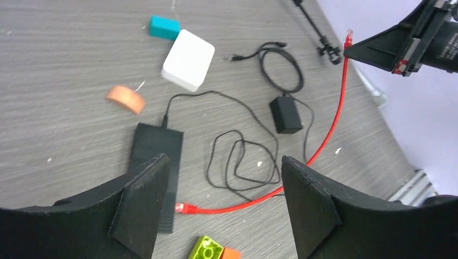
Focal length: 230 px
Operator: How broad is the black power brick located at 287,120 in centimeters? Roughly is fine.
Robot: 5cm
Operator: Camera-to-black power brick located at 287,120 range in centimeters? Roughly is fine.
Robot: 45cm
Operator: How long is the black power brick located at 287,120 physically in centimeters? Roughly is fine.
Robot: 8cm
